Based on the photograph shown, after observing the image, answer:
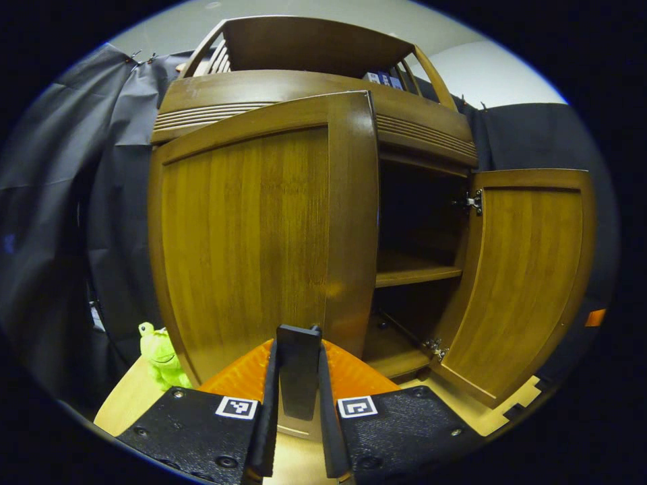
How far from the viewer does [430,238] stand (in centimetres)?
47.3

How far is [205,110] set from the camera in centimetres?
20.3

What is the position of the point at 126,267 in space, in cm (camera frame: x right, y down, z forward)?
(-58.4, 8.2, 44.0)

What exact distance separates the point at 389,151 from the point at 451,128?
6.69 inches

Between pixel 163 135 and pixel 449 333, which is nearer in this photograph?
pixel 163 135

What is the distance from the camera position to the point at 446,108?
29.7cm

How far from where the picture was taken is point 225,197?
18.6 cm

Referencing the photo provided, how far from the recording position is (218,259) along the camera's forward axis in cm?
20.0

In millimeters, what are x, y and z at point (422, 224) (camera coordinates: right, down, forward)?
(249, -51, 497)

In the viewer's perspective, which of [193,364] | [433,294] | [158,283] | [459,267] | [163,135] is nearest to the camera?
[163,135]

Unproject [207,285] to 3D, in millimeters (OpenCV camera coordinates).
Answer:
(-127, 55, 209)

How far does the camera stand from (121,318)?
42.4cm

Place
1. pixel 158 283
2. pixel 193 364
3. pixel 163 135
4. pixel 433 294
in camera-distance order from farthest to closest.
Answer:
pixel 433 294 > pixel 193 364 > pixel 158 283 > pixel 163 135

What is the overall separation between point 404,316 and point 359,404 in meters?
0.594

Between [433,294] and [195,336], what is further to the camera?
[433,294]

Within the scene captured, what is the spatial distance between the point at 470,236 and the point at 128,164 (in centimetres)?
89.3

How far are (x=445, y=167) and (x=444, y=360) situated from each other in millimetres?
469

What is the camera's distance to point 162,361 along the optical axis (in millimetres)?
305

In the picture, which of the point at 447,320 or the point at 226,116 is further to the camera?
the point at 447,320

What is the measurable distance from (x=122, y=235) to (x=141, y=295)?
0.228 metres

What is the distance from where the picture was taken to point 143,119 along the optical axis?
40.8cm

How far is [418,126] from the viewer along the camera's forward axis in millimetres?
280

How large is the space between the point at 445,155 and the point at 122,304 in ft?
3.056
